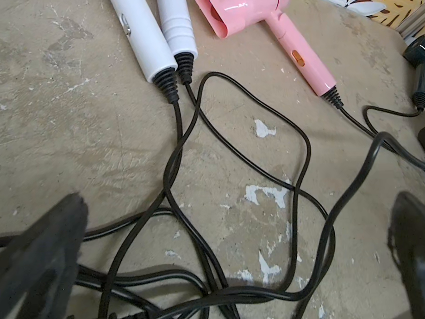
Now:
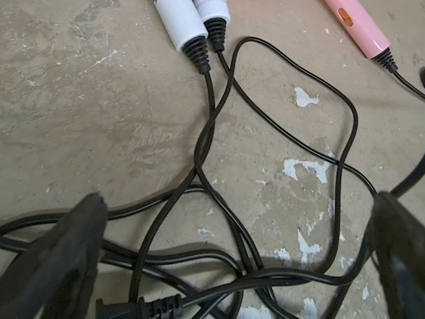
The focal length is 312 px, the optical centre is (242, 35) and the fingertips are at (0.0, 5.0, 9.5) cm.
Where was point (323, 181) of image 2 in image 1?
[282, 206]
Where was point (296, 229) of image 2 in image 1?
[257, 251]
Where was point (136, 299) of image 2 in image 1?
[106, 316]
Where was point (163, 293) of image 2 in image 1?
[133, 311]
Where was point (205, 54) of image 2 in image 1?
[174, 84]
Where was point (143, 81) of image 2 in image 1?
[114, 109]
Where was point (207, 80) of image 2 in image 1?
[175, 109]
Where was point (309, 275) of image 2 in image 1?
[271, 292]
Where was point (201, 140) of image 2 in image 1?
[169, 166]
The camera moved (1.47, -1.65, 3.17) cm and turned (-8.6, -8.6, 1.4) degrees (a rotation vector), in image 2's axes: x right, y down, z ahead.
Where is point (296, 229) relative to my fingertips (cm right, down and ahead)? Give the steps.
Match in image 1: (257, 251)
Lens distortion: small
Without the rotation = (257, 251) rotated by (8.6, 8.6, -1.4) degrees = (306, 190)
Disparity in y = 190 - 229 = -39 px
Pixels from centre = 190 - 35 = 155 px
Depth = (focal length * move down - pixels from centre * move ahead) / disparity = (312 * (-1.65) - 155 * 3.17) / (-39) = (-514.8 - 491.35) / (-39) = -1006.15 / (-39) = 25.8 cm
Right of the camera ≈ 4.5 cm
Down from the camera ≈ 15.0 cm
Offset = (right, down, depth) - fingertips = (4.5, 15.0, 25.8) - (0.0, 5.0, 9.5) = (4.5, 10.0, 16.3) cm
Between the fingers? no
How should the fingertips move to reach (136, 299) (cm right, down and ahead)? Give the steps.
Match in image 1: (106, 316)
Lens distortion: small
Without the rotation = (106, 316) rotated by (8.6, 8.6, -1.4) degrees = (175, 233)
Disparity in y = 233 - 299 = -66 px
Pixels from centre = 233 - 35 = 198 px
Depth = (focal length * move down - pixels from centre * move ahead) / disparity = (312 * (-1.65) - 198 * 3.17) / (-66) = (-514.8 - 627.66) / (-66) = -1142.46 / (-66) = 17.3 cm
Right of the camera ≈ -5.9 cm
Down from the camera ≈ 13.7 cm
Offset = (right, down, depth) - fingertips = (-5.9, 13.7, 17.3) - (0.0, 5.0, 9.5) = (-5.9, 8.7, 7.8) cm
Between the fingers? no
